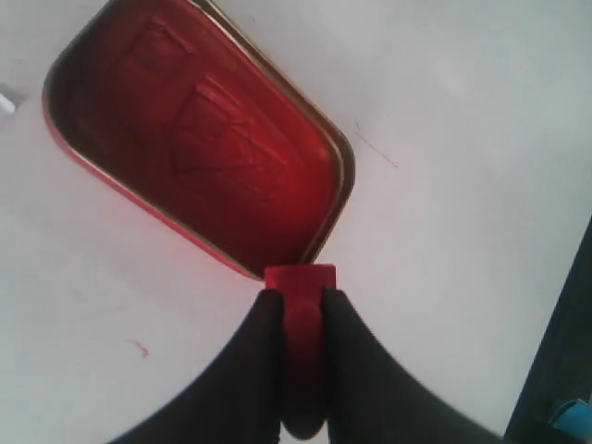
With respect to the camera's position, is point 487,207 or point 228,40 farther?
point 487,207

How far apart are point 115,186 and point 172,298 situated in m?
0.056

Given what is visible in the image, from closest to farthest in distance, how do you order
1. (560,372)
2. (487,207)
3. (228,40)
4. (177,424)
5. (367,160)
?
(177,424)
(228,40)
(367,160)
(487,207)
(560,372)

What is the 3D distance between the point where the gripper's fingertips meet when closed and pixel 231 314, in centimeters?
9.7

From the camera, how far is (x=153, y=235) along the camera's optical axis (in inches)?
7.57

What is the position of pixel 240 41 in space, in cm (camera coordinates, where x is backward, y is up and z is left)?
(-19.9, 7.0, 2.3)

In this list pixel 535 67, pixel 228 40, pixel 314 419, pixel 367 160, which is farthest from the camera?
pixel 535 67

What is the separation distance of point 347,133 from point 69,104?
0.464 ft

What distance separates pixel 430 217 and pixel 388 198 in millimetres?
38

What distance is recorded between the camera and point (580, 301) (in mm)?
471

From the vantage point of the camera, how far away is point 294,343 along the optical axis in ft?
0.331

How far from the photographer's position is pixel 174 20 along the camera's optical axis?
0.186 metres

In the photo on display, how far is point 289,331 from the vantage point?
0.102 metres

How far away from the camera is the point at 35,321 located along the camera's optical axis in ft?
0.552

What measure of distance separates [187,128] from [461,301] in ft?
0.694

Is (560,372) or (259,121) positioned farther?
(560,372)

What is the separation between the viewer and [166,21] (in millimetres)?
185

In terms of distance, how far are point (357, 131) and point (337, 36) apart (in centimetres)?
5.3

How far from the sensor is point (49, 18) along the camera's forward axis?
0.177 meters

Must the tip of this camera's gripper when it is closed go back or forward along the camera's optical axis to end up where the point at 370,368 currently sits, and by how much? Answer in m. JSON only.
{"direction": "back", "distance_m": 0.040}

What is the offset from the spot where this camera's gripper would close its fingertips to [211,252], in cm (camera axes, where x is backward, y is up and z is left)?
(-6.9, 1.1, 3.6)

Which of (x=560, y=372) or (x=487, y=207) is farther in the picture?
(x=560, y=372)

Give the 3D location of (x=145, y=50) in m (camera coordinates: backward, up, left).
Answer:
(-0.183, 0.060, 0.059)

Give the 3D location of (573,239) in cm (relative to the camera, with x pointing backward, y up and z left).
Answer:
(-38.1, -3.1, -23.2)

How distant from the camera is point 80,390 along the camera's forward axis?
0.175 metres

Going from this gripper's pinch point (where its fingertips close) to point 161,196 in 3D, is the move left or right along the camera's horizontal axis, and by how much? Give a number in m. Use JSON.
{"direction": "left", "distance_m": 0.056}
